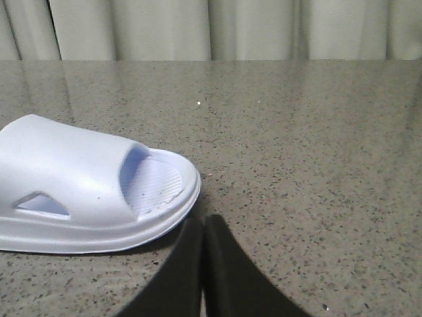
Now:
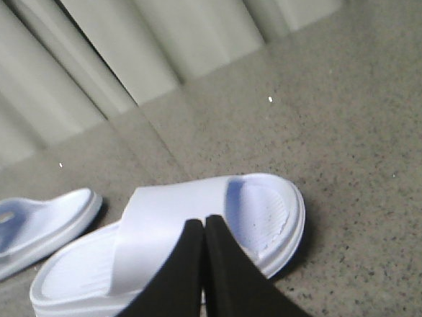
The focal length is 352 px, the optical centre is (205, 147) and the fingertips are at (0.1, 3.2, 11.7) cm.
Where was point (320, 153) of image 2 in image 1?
[227, 159]
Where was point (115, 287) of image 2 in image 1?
out of view
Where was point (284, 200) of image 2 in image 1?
[182, 178]
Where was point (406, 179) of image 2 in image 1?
[292, 202]
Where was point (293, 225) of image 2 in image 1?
[184, 200]
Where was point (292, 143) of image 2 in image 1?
[205, 144]
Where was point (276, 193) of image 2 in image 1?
[178, 172]
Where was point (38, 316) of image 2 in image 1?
out of view
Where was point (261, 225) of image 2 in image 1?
[151, 196]
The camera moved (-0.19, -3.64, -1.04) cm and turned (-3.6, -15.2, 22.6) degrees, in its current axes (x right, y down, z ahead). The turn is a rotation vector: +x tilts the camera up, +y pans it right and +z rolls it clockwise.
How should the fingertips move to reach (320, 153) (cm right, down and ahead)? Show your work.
Match in image 1: (227, 159)
Lens distortion: small
With the camera's turn undone = (227, 159) rotated by (3.6, 15.2, -22.6) degrees = (321, 109)
Disparity in y = 109 - 153 = -44 px
Pixels from centre = 109 - 147 = -38 px
Depth = (focal length * move down - pixels from centre * move ahead) / disparity = (352 * (-3.64) - (-38) * (-1.04)) / (-44) = (-1281.28 - 39.52) / (-44) = -1320.8 / (-44) = 30.0 cm
Right of the camera = (x - centre x) * depth / focal length = (320 - 205) * 30.0 / 352 = 9.8 cm
Down from the camera = (y - centre y) * depth / focal length = (153 - 147) * 30.0 / 352 = 0.5 cm
From the fingertips = (right, down, depth) - fingertips = (9.8, 0.5, 30.0) - (0.1, 3.2, 11.7) = (9.7, -2.7, 18.3) cm
Between the fingers? no
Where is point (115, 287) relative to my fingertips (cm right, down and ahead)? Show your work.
Match in image 1: out of view, so can't triangulate
Depth by eye: about 23.9 cm
Right of the camera: about -6.0 cm
Down from the camera: about 9.4 cm
From the fingertips = (right, down, depth) - fingertips = (-6.0, 9.4, 23.9) - (0.1, 3.2, 11.7) = (-6.1, 6.2, 12.2) cm
Between the fingers? no
